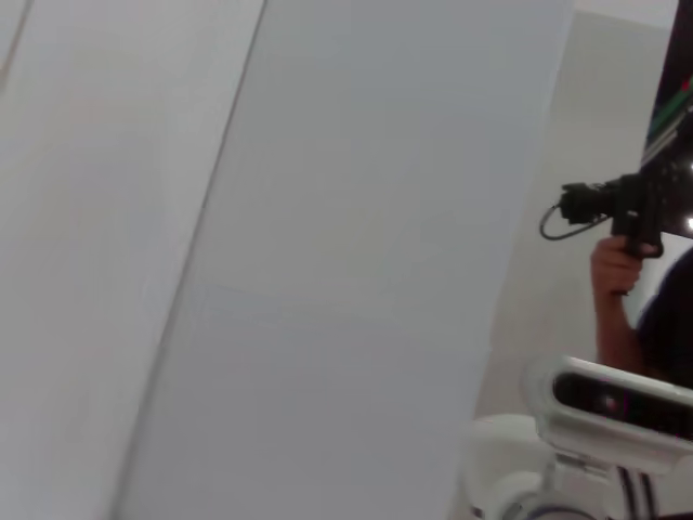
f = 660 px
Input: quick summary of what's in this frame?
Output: A tilted view of large pale grey panels, with a person's raised arm holding a black device on the right and some white equipment at the bottom right.
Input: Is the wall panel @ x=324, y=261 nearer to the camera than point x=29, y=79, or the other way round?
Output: Point x=29, y=79.
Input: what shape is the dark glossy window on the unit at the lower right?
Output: It's a long bar shape with a rounded end, running out of frame on the right.
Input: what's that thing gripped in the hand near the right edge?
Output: black camera-like device with a cable
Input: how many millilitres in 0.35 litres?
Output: 0.35 litres is 350 millilitres.
